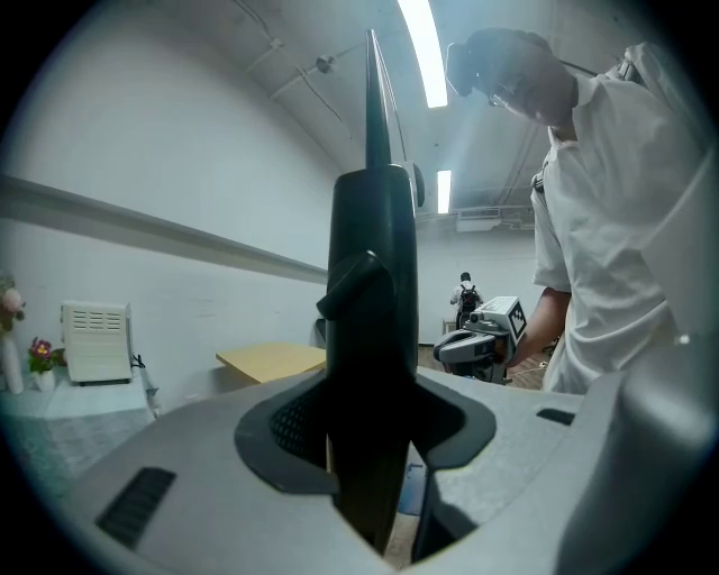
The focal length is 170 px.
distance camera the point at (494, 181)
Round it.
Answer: 8 ft
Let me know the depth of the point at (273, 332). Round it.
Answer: 5 ft
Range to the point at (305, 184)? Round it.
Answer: 6 ft
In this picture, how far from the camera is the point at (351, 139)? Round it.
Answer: 6 ft
